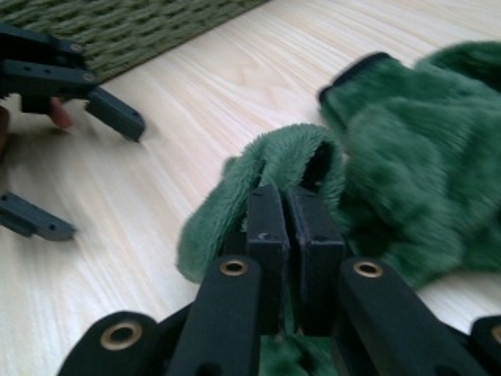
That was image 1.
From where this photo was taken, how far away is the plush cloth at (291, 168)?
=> About 4.4 inches.
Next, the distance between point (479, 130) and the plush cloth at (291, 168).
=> About 3.6 inches.
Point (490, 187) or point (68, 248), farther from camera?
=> Point (68, 248).
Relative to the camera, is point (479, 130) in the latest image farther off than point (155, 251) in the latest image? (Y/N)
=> N.
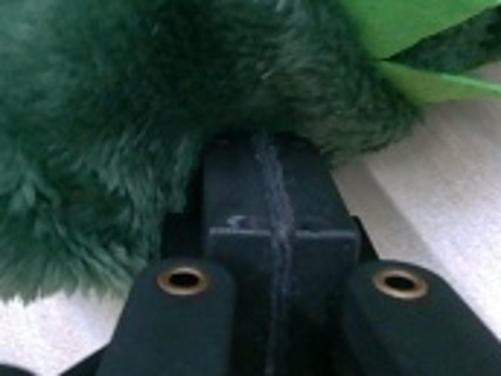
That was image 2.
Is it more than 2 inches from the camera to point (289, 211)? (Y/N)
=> Y.
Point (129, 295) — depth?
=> About 2.6 inches.
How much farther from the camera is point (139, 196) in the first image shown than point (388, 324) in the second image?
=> 5.9 inches.
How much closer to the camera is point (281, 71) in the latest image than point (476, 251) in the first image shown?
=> 2.6 inches.
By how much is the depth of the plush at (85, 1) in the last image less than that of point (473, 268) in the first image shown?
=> 2.8 inches.
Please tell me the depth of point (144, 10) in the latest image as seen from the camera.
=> About 3.2 inches.
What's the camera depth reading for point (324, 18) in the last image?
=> About 3.0 inches.
